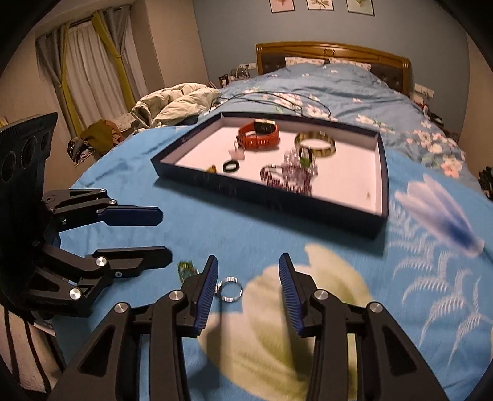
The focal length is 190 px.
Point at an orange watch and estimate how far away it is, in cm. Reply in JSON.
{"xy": [266, 137], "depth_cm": 25.6}
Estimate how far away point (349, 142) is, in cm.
25.0
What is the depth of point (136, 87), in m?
1.837
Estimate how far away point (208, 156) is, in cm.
27.9
